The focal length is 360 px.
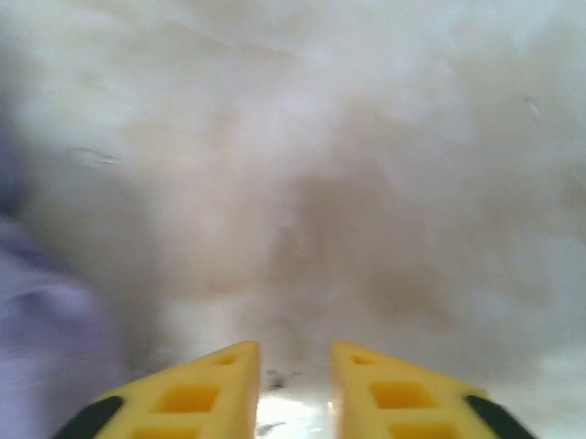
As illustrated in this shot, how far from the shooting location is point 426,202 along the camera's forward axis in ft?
0.40

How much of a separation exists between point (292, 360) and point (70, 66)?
0.425ft

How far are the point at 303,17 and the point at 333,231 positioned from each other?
0.246ft

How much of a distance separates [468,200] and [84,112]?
0.14 meters

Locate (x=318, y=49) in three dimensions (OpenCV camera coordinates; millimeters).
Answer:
(9, -60, 123)

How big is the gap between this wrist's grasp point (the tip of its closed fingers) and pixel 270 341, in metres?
0.03

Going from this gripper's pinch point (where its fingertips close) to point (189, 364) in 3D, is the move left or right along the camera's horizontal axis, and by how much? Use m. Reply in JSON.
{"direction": "left", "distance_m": 0.023}

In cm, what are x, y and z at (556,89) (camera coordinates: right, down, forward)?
(8.8, -4.5, 12.0)

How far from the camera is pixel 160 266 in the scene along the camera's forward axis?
0.406 feet

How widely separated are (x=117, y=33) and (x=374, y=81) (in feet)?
0.30

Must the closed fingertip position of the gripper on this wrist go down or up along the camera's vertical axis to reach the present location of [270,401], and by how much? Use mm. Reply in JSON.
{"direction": "down", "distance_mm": 25}

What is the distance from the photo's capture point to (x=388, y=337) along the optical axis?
12.0 centimetres

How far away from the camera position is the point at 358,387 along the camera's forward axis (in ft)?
0.22

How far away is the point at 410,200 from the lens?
0.396ft

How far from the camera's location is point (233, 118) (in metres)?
0.12

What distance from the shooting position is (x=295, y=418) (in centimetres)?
12.1

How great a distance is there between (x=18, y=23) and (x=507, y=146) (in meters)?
0.18

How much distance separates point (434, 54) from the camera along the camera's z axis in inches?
4.79

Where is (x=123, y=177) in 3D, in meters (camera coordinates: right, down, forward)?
(-0.059, -0.016, 0.125)

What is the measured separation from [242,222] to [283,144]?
3.0 centimetres

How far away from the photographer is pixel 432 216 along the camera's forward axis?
12.0 centimetres

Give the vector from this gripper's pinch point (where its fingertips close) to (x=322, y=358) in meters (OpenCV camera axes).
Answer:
(0.009, 0.010, 0.027)
